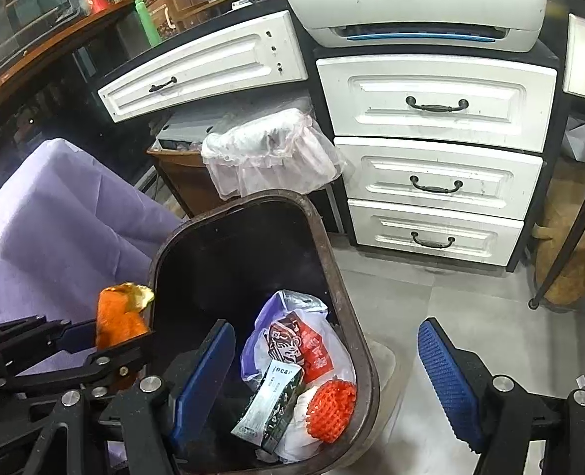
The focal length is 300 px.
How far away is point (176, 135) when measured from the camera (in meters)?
0.90

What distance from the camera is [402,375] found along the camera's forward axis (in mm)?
627

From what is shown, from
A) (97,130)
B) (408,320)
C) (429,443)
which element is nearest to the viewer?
(429,443)

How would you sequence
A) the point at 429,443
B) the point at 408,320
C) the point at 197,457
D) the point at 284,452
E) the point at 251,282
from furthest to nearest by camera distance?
the point at 408,320
the point at 429,443
the point at 251,282
the point at 284,452
the point at 197,457

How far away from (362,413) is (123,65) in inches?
37.63

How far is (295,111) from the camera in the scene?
0.59 m

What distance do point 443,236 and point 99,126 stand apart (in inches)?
67.58

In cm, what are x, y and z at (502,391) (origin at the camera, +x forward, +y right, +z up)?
(6.0, 5.6, -4.2)

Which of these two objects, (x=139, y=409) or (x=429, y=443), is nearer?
(x=139, y=409)

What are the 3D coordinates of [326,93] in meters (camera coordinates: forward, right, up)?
(0.525, 0.058, 0.271)

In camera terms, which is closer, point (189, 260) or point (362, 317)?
point (189, 260)

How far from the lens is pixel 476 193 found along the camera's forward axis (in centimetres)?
52.5

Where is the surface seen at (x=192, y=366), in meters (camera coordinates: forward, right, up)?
(0.084, -0.032, -0.039)

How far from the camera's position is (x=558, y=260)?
0.45m

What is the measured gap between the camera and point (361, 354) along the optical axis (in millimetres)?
193

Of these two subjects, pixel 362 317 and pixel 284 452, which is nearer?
pixel 284 452

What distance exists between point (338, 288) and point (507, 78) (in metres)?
0.42

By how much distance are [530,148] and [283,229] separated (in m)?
0.46

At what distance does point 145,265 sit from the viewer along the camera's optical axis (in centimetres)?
39.2

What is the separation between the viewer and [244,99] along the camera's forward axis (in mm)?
824

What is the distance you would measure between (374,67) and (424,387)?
67.3 cm

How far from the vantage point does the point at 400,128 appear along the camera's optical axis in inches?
20.16

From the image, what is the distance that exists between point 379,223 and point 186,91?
58.1cm
